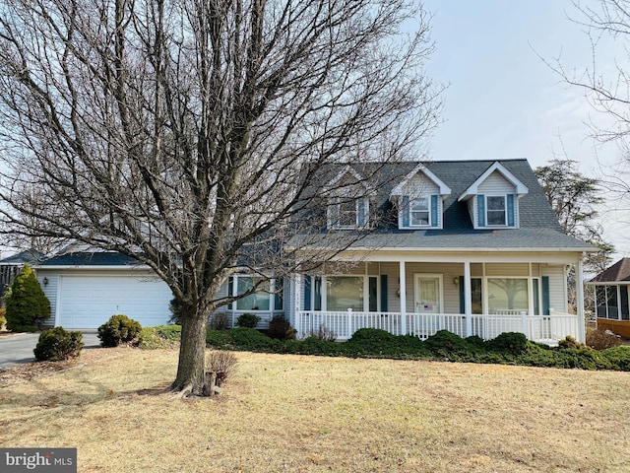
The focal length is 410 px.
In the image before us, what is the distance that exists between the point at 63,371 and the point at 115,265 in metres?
8.78

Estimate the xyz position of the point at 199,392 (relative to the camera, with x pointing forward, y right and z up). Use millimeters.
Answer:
(7066, -1977, -2667)

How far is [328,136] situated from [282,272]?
90.7 inches

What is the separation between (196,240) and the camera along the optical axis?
6.55 m

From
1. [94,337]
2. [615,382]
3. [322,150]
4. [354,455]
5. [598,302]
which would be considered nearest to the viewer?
[354,455]

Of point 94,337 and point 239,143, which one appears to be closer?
point 239,143

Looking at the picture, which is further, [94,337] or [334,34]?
[94,337]

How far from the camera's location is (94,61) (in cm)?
530

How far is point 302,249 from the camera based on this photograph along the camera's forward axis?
7.14 meters

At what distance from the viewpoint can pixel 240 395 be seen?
7281 millimetres

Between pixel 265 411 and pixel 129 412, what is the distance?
2.03m

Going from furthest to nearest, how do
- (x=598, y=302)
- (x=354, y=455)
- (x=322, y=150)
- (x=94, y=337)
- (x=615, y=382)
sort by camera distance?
(x=598, y=302)
(x=94, y=337)
(x=615, y=382)
(x=322, y=150)
(x=354, y=455)

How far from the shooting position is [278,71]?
579cm

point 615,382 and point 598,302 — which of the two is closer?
point 615,382

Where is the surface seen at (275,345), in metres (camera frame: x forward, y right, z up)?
(12.66, -1.22, -3.33)

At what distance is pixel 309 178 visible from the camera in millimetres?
5641

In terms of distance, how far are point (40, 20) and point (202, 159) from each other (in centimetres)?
250

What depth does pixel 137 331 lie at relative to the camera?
41.3 feet

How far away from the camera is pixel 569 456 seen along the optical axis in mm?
4957

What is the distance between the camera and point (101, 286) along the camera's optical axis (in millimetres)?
17703

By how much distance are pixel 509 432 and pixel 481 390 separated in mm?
2518

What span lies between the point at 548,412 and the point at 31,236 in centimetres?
858

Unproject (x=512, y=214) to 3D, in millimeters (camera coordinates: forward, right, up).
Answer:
(14977, 7151, 802)
